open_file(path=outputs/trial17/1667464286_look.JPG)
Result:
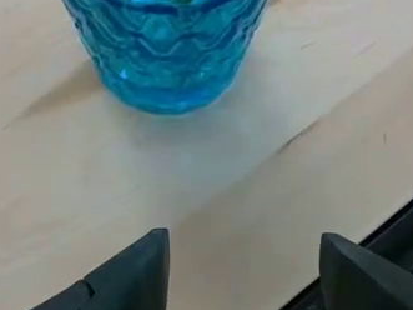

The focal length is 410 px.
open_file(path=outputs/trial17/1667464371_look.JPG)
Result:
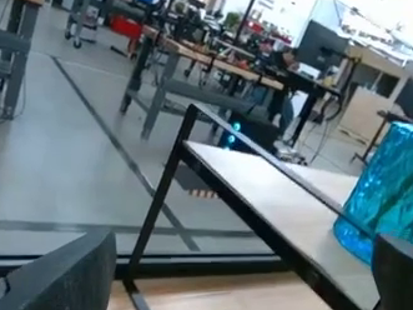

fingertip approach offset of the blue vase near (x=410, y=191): 13 cm
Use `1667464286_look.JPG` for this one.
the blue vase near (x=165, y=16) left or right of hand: Left
